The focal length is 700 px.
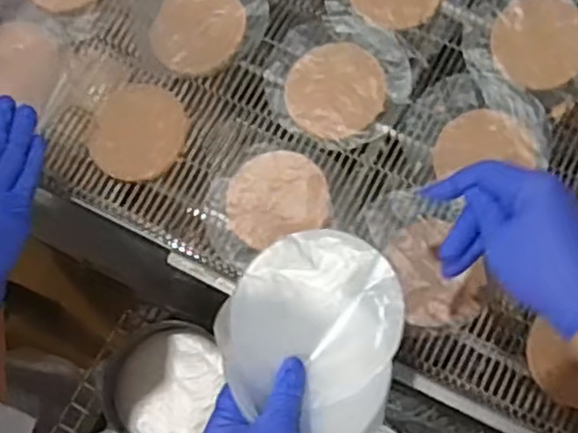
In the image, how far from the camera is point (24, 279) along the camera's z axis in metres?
1.606

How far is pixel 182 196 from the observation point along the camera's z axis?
61.2 centimetres

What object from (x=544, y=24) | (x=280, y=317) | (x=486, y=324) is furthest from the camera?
(x=544, y=24)

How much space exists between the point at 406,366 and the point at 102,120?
1.100 feet

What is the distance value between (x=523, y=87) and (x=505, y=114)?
0.029 meters

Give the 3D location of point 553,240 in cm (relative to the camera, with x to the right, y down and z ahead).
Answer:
(16.1, 1.5, 41.1)

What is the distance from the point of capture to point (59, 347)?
1.664 m

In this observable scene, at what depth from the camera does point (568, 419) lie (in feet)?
1.652

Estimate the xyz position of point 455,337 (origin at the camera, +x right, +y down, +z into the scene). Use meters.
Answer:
(0.133, 0.096, 0.542)

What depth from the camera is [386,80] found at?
61.0 centimetres

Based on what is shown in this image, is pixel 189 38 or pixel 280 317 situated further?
pixel 189 38

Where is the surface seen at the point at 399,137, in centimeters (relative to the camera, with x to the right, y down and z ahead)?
(9.6, -6.6, 59.9)

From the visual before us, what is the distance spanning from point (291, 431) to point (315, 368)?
48 millimetres

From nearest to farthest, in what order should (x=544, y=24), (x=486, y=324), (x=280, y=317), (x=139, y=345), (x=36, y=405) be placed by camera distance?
(x=280, y=317) → (x=486, y=324) → (x=544, y=24) → (x=139, y=345) → (x=36, y=405)

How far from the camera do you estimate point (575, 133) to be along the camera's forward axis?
57.7cm

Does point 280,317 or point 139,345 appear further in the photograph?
point 139,345

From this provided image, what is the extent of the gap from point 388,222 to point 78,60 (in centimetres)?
31.2

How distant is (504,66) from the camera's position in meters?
0.605

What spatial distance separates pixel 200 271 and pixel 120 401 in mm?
293

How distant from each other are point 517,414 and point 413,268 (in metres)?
0.140

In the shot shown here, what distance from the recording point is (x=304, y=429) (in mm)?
468

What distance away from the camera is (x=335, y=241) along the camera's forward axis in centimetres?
49.2

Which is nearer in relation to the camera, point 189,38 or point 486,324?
point 486,324
